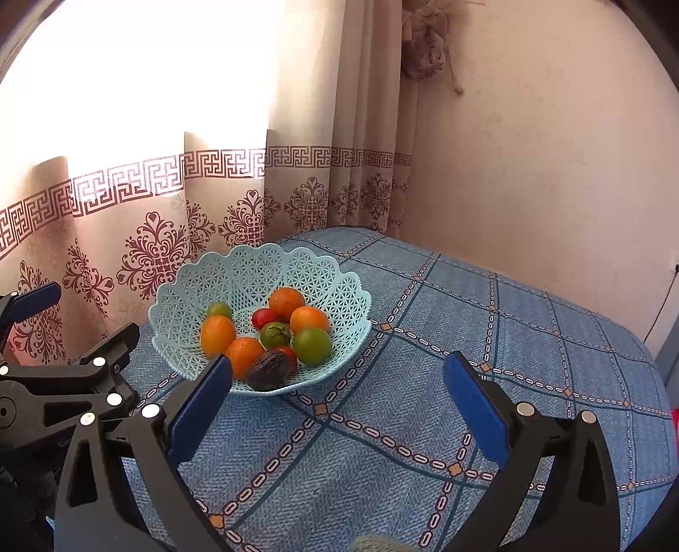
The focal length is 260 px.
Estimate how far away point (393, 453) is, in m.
0.17
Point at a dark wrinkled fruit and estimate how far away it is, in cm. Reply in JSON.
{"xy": [270, 372], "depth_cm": 17.5}
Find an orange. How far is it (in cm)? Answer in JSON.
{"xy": [217, 332], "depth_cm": 21.9}
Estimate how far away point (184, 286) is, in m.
0.25
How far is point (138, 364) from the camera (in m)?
0.20
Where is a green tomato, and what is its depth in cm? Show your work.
Position in the image: (312, 345)
Opposite edges: (303, 329), (321, 362)
Span in the image = √((321 − 303)² + (362 − 329)²) = 38 px
Real span ≈ 3.2 cm
Distance = focal length × real span / span in the image = 260 × 3.2 / 38 = 21.9 cm
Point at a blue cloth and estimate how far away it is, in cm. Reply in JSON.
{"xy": [373, 449], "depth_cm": 16.6}
